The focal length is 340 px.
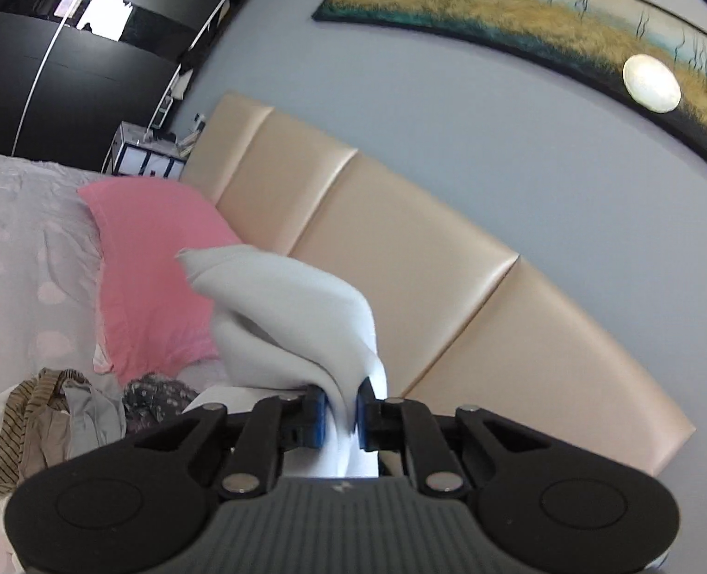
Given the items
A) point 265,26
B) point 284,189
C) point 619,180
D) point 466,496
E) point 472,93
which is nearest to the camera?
point 466,496

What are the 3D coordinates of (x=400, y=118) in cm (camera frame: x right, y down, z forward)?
(12.8, -45.4, 85.4)

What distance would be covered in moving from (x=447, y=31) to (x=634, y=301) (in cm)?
83.7

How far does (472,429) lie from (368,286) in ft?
2.195

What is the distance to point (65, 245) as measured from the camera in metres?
0.664

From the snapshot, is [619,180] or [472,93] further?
[472,93]

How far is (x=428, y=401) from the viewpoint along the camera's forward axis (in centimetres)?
62.8

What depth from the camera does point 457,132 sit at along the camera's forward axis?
0.753 metres

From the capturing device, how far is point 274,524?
0.141ft

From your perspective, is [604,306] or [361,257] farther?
[361,257]

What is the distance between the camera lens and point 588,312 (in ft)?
1.798

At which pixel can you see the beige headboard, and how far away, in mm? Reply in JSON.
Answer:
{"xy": [396, 265], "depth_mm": 706}

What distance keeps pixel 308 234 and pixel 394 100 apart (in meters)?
0.452

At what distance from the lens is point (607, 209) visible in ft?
1.760

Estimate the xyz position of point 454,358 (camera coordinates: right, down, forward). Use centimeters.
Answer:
(18.5, 12.9, 60.8)

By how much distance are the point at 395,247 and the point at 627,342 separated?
0.512 meters

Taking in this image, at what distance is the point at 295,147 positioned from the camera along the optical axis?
0.953m

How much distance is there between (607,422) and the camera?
0.418 metres

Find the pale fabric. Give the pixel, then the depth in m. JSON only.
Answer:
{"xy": [294, 321], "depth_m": 0.127}
